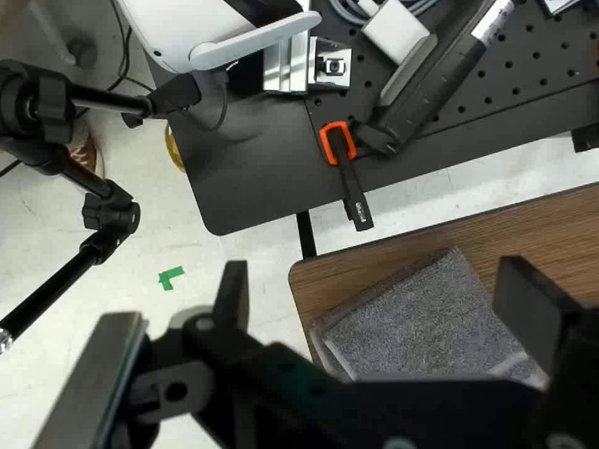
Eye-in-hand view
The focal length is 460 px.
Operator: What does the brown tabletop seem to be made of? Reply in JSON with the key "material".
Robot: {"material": "wood"}
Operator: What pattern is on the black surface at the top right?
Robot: It has a regular pattern of small round holes.
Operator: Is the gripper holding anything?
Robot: No, the gripper's jaws are open and don't seem to be holding anything.
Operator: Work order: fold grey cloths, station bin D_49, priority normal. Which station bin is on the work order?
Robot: The work order lists station bin D_49.
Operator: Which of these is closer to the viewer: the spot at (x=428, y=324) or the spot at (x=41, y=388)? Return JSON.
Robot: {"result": "spot at (x=428, y=324)"}
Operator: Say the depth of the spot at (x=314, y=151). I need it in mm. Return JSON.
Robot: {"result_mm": 476}
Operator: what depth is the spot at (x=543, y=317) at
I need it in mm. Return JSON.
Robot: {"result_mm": 125}
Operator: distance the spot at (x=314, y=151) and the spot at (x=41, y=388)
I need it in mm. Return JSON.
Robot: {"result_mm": 1344}
